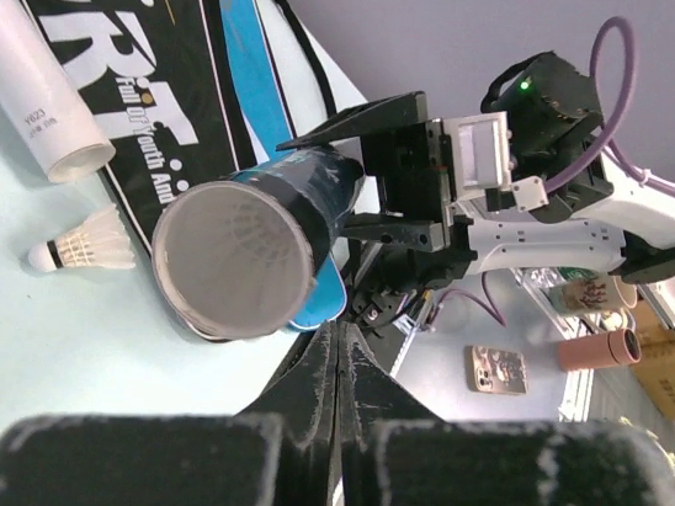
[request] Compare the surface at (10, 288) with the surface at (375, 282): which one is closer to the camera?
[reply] the surface at (10, 288)
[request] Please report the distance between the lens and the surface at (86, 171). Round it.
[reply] 49 cm
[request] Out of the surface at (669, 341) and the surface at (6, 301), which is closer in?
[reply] the surface at (6, 301)
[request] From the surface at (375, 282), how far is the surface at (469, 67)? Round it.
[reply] 39 cm
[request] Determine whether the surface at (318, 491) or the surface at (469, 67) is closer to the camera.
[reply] the surface at (318, 491)
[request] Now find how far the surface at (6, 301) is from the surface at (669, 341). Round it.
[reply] 353 cm
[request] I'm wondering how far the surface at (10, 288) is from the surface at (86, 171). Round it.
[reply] 14 cm
